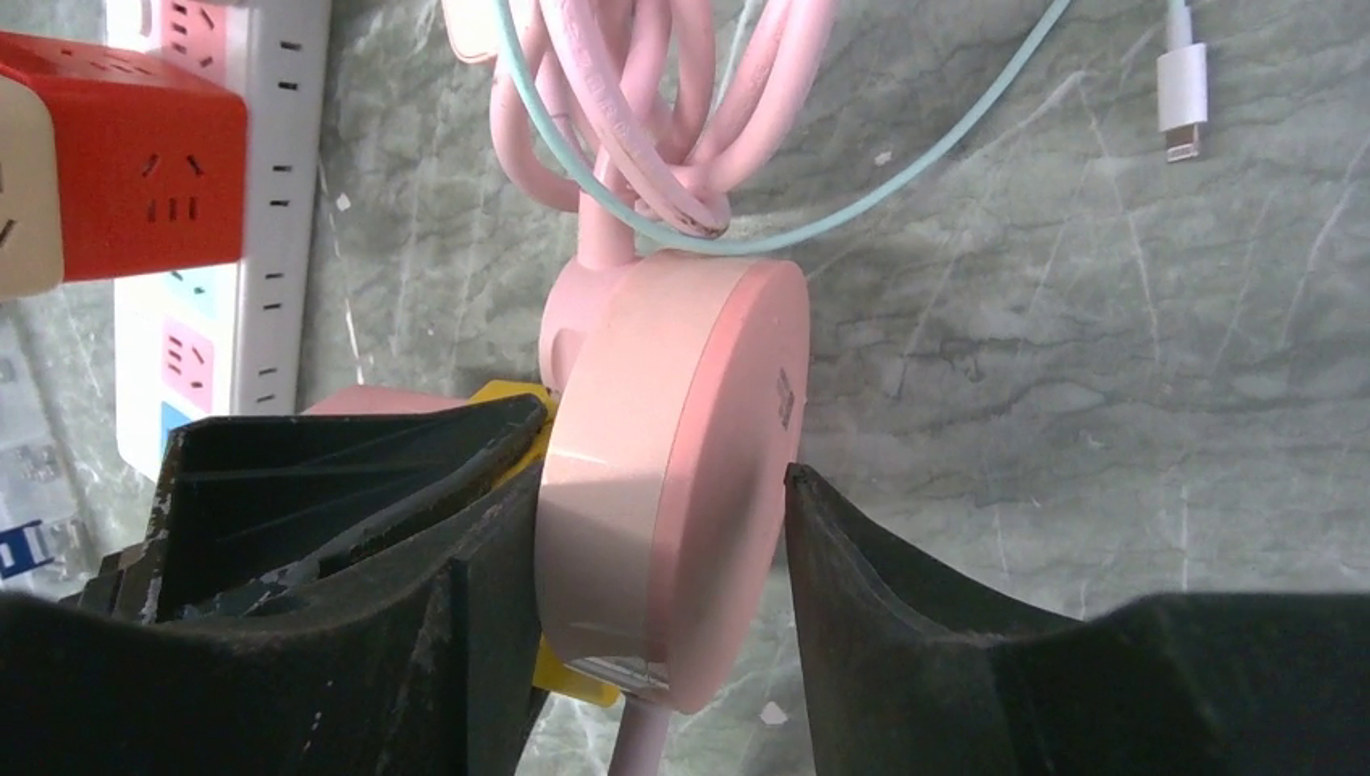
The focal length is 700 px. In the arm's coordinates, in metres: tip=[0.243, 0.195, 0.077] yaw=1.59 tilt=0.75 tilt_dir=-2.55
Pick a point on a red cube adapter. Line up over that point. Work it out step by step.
Red cube adapter: pixel (121, 130)
Where the gripper would land: (670, 472)
Offset right in the picture: about -0.178 m
Offset up in the picture: about 0.076 m
Picture right, in the arm's axes = (cos(yaw), sin(yaw)) = (cos(1.59), sin(1.59)) = (-0.019, 1.000)
Picture up, in the arm's axes = (-sin(yaw), cos(yaw)) = (-1.000, -0.019)
Move = offset right * picture right + offset up * picture up = -0.178 * (-0.019, 1.000) + 0.076 * (-1.000, -0.019) = (-0.073, -0.179) m
Goal = tip + move = (0.243, 0.195) + (-0.073, -0.179) = (0.170, 0.016) m
Length of the move = sqrt((-0.073)^2 + (-0.179)^2) = 0.193 m
Lined up already (within 0.02 m)? 0.193 >= 0.02, so no
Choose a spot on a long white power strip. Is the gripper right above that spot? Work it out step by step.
Long white power strip: pixel (215, 316)
Where the gripper would land: (670, 472)
Offset right in the picture: about -0.218 m
Offset up in the picture: about 0.014 m
Picture right, in the arm's axes = (cos(yaw), sin(yaw)) = (cos(1.59), sin(1.59)) = (-0.019, 1.000)
Picture up, in the arm's axes = (-sin(yaw), cos(yaw)) = (-1.000, -0.019)
Move = offset right * picture right + offset up * picture up = -0.218 * (-0.019, 1.000) + 0.014 * (-1.000, -0.019) = (-0.010, -0.218) m
Goal = tip + move = (0.243, 0.195) + (-0.010, -0.218) = (0.233, -0.023) m
Length of the move = sqrt((-0.010)^2 + (-0.218)^2) = 0.218 m
Lined up (within 0.02 m)? 0.218 >= 0.02, so no
